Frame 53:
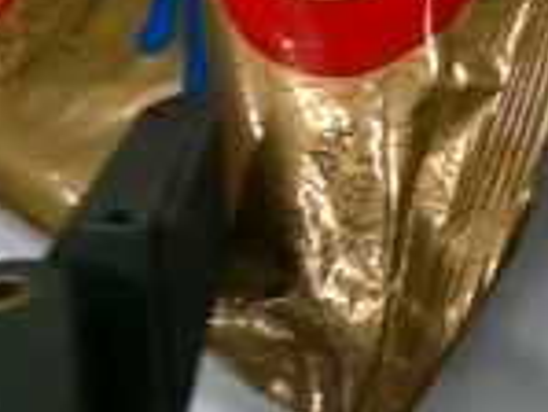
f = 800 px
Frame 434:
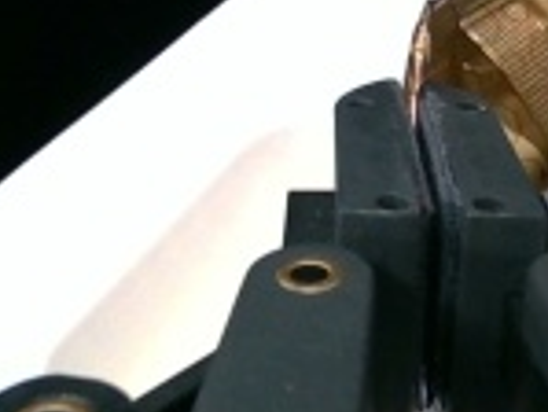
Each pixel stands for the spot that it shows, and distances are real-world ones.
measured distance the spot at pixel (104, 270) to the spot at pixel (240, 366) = 0.383 m.
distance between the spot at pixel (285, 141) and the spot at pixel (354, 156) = 0.352 m.
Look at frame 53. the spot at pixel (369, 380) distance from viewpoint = 0.090 m.
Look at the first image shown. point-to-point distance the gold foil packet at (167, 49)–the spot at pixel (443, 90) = 0.037 m.
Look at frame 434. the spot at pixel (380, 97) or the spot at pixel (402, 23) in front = The spot at pixel (380, 97).
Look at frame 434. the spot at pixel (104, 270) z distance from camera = 0.435 m.
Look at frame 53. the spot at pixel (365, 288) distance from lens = 0.099 m.
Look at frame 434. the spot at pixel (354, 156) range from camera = 0.094 m.
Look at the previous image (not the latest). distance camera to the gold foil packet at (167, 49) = 0.107 m.
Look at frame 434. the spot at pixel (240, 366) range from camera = 0.063 m.
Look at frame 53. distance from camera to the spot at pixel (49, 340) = 0.065 m.
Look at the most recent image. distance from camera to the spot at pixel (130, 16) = 1.342 m.
